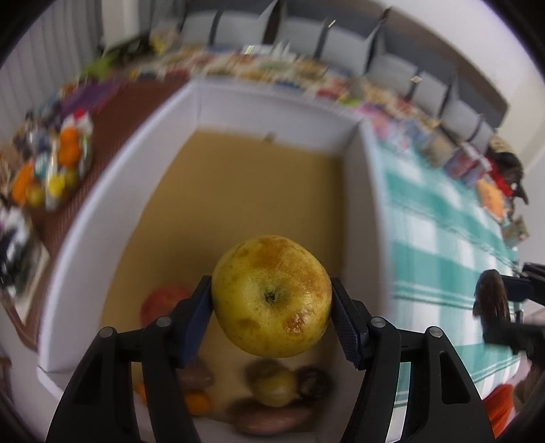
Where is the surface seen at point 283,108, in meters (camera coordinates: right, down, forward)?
(0.023, -0.195, 0.311)

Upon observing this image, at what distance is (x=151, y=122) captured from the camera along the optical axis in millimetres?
224

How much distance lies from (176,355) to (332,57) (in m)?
1.317

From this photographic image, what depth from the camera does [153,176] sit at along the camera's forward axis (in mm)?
271

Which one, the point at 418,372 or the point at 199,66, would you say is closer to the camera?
the point at 418,372

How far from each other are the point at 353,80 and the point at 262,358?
47.36 inches

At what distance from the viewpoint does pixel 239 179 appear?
0.315 metres

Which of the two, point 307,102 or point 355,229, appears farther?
point 307,102

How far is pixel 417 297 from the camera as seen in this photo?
263 mm

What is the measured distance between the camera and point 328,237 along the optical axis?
289mm

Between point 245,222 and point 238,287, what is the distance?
19.8cm

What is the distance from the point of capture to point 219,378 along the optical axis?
18.2cm

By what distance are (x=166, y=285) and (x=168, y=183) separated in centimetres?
15.6

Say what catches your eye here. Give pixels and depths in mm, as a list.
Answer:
- yellow apple (271, 295): 84 mm
- white box (296, 104): 300 mm

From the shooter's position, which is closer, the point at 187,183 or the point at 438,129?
the point at 187,183

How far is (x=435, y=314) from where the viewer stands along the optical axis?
25.0 centimetres

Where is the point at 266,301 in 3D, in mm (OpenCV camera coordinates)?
(-2, 31, 84)

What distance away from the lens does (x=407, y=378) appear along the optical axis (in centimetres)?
19.7
